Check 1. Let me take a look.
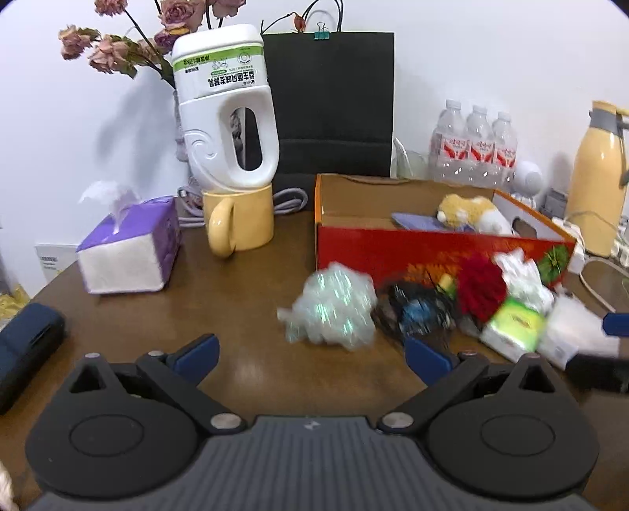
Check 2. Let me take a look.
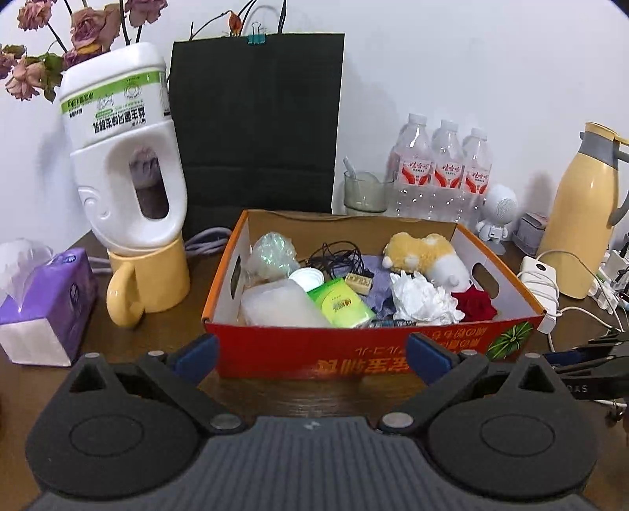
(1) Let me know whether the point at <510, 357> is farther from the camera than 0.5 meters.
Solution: no
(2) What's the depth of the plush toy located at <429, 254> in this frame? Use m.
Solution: approximately 0.369 meters
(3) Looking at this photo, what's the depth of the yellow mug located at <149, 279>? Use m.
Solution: approximately 0.280 meters
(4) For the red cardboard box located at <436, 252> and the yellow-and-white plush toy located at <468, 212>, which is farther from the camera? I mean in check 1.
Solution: the yellow-and-white plush toy
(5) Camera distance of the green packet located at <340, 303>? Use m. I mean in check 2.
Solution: approximately 0.296 meters
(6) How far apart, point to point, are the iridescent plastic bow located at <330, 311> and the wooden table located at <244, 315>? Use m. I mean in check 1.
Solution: approximately 0.102 meters
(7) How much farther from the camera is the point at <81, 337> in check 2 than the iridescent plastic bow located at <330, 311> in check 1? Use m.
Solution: 0.052 meters
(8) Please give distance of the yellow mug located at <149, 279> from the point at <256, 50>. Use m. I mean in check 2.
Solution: approximately 0.324 meters
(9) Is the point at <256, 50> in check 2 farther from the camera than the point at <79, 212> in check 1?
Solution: no
